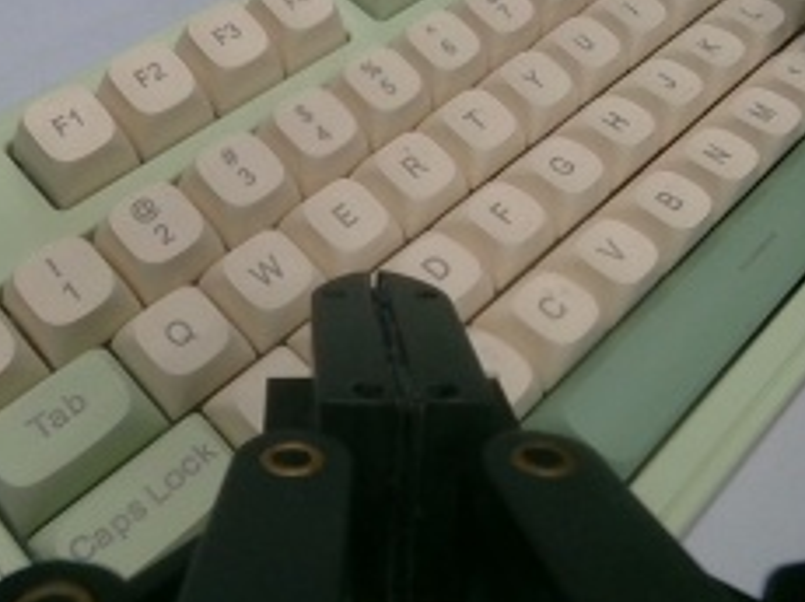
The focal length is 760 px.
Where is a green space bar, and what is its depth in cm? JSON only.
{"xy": [621, 400], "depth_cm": 12.7}
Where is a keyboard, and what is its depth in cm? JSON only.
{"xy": [533, 106], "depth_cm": 15.9}
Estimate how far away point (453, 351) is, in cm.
8.3
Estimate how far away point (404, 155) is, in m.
0.149
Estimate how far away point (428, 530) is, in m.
0.077
